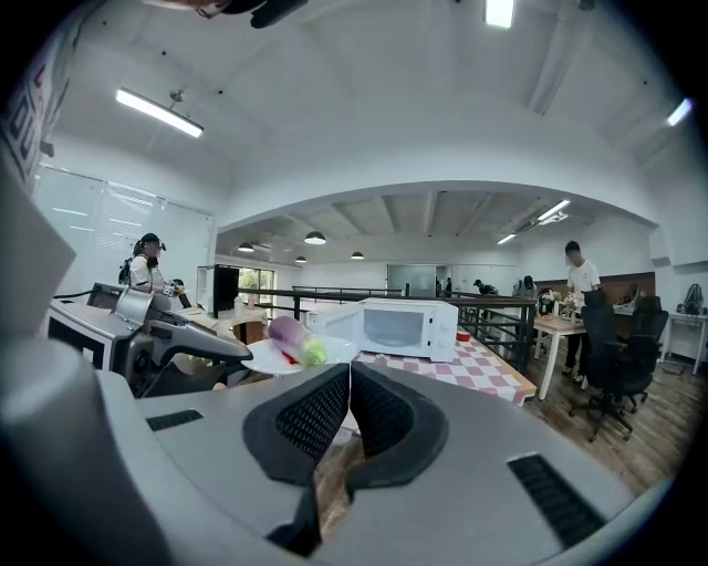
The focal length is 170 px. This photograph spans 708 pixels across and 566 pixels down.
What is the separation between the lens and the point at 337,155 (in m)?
1.878

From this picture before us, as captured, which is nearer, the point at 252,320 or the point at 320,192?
the point at 252,320

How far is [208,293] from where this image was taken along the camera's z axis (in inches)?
49.10

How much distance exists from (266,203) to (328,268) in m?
4.289

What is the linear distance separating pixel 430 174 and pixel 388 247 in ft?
15.305

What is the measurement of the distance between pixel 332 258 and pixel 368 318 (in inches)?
230.24

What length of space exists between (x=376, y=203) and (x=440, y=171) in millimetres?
3218

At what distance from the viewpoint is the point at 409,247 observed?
590.2cm

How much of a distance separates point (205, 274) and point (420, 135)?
2.880 meters

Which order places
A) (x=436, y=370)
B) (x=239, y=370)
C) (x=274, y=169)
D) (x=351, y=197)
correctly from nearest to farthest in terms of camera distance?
(x=239, y=370), (x=436, y=370), (x=351, y=197), (x=274, y=169)

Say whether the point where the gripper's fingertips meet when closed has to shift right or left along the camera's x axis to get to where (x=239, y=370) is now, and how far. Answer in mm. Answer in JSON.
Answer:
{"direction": "left", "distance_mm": 118}

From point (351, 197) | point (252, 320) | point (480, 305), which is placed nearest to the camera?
point (480, 305)

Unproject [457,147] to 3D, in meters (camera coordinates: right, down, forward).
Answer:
(1.161, -1.465, 1.379)

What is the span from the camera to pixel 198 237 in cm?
234.5

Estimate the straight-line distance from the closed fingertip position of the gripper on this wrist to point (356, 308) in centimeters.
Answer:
62.2

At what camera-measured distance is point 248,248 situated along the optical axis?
15.814 feet

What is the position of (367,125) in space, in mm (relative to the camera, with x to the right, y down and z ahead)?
(206, -2054, 1749)

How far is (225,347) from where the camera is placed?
0.140 meters

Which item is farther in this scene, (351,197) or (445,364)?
(351,197)

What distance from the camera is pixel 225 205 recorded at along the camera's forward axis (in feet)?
8.892

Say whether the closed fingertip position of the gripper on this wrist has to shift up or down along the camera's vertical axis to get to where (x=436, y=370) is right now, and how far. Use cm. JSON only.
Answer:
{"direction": "down", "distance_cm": 30.5}

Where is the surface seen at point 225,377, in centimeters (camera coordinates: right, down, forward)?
(-13.7, 10.5, 13.9)

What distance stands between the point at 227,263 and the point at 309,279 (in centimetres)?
311.5

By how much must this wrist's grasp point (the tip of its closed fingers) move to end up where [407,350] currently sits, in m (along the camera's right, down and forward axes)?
(0.263, 0.277, 0.614)

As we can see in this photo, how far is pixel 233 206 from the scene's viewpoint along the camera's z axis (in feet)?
8.551

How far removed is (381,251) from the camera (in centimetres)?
617.4

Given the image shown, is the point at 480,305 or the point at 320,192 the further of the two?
the point at 320,192
